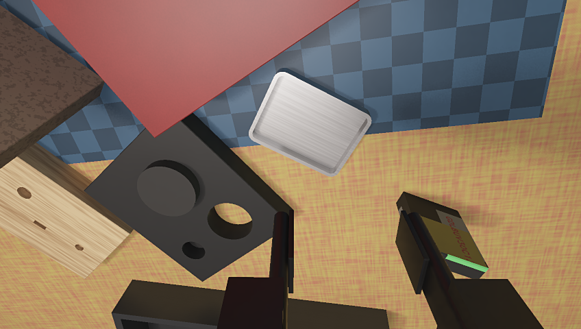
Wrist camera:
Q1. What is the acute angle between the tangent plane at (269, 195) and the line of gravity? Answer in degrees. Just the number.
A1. 0

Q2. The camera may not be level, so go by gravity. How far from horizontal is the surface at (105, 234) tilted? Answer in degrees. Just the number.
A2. 0

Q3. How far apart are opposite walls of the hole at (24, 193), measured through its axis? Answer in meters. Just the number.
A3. 0.012

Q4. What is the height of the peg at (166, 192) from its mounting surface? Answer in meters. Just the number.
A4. 0.011

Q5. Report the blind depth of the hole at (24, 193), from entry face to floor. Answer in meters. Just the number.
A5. 0.008

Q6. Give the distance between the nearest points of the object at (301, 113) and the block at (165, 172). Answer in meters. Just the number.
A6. 0.025

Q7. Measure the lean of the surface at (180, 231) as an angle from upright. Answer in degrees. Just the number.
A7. 90

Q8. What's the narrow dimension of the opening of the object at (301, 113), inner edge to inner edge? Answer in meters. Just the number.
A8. 0.054

